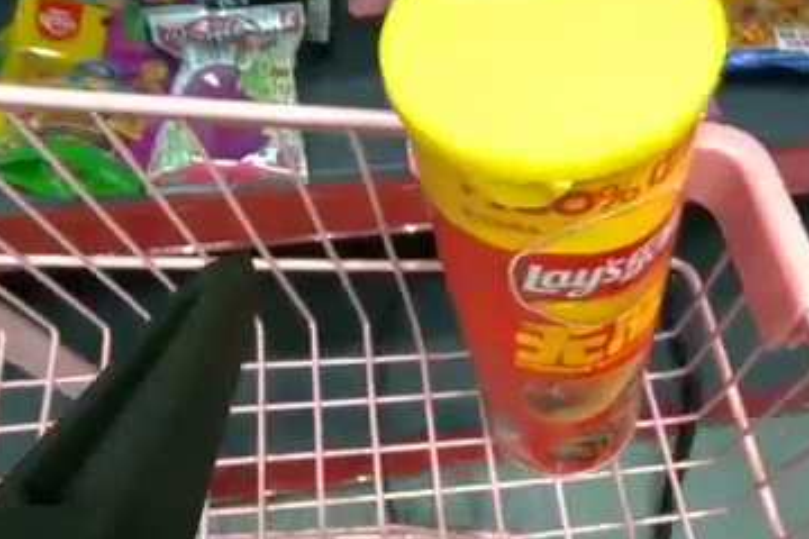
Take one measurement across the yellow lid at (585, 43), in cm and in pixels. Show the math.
Actual span ~ 7.1 cm
Endpoints: (389, 96), (719, 8)
Span in the image = sqrt((719 - 389)**2 + (96 - 8)**2) = 342 px
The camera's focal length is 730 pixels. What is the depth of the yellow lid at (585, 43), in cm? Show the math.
Depth = focal length * actual span / span in the image = 730 * 7.1 / 342 = 15.2 cm
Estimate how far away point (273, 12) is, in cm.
54.9
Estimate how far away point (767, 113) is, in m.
0.579
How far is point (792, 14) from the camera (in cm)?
59.7
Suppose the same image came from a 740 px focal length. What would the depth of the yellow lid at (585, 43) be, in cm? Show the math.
Depth = focal length * actual span / span in the image = 740 * 7.1 / 342 = 15.4 cm
